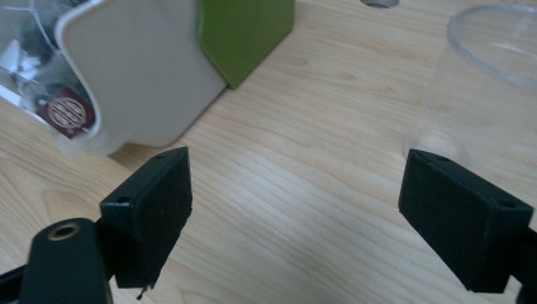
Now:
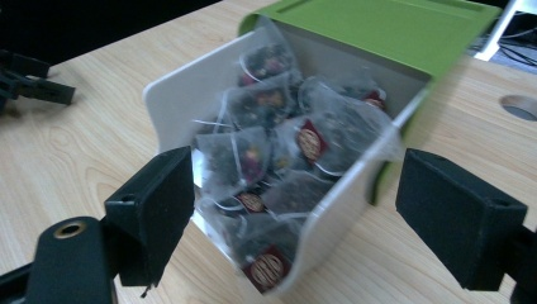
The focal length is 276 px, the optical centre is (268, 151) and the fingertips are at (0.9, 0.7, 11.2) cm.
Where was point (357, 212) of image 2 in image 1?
[203, 82]
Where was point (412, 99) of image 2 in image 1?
out of view
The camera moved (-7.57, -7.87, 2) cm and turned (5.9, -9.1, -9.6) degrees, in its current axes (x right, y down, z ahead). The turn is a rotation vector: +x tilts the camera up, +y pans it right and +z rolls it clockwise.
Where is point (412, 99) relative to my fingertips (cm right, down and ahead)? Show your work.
Same point in image 1: out of view, so can't triangulate
Estimated depth ≈ 16.4 cm
Right of the camera = (x - centre x) × depth / focal length = (412 - 268) × 16.4 / 276 = 8.6 cm
Down from the camera = (y - centre y) × depth / focal length = (99 - 151) × 16.4 / 276 = -3.1 cm
Offset = (right, down, depth) - fingertips = (8.6, -3.1, 16.4) - (0.9, 0.7, 11.2) = (7.7, -3.8, 5.2) cm
Is that point where the fingertips would close? no
